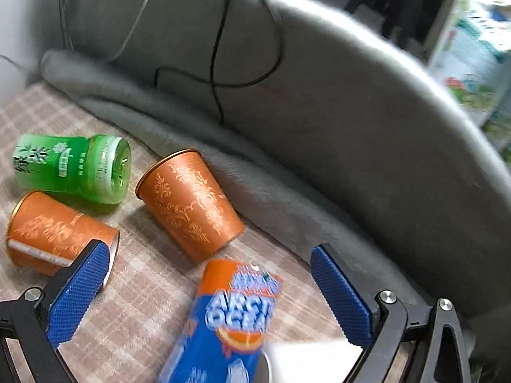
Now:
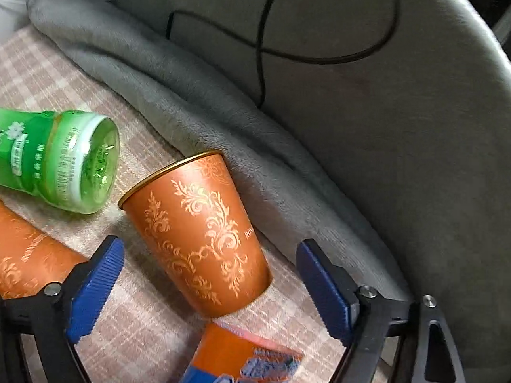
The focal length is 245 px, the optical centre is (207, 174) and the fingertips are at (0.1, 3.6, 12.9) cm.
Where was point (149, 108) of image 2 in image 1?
[148, 136]
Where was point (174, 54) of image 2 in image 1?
[161, 97]
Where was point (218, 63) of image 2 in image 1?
[192, 101]
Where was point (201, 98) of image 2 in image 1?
[182, 124]
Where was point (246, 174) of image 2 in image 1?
[218, 166]
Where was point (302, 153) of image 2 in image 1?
[256, 150]
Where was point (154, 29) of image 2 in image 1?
[145, 81]
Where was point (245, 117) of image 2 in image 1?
[213, 131]
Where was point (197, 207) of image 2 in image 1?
[186, 178]
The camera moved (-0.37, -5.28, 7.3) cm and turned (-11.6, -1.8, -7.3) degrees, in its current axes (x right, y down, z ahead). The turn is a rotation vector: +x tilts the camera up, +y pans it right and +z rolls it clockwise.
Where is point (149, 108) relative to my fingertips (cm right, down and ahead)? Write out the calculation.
Same point in image 1: (148, 136)
Lens distortion: small
Corrected for the turn = (148, 136) rotated by (11.6, 1.8, 7.3) degrees = (162, 76)
Disparity in y = 76 - 108 = -32 px
Pixels from centre = 76 - 174 = -98 px
Depth = (focal length * move down - pixels from centre * move ahead) / disparity = (245 * (-5.28) - (-98) * 7.3) / (-32) = (-1293.6 - (-715.4)) / (-32) = -578.2 / (-32) = 18.1 cm
Right of the camera ≈ -4.5 cm
Down from the camera ≈ -5.1 cm
Offset = (right, down, depth) - fingertips = (-4.5, -5.1, 18.1) - (0.1, 3.6, 12.9) = (-4.6, -8.7, 5.2) cm
Between the fingers? no
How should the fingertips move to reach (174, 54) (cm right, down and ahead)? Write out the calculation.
Same point in image 1: (161, 97)
Lens distortion: too large to triangulate
Estimated depth ≈ 17.3 cm
Right of the camera ≈ -2.6 cm
Down from the camera ≈ -9.3 cm
Offset = (right, down, depth) - fingertips = (-2.6, -9.3, 17.3) - (0.1, 3.6, 12.9) = (-2.7, -12.9, 4.4) cm
Between the fingers? no
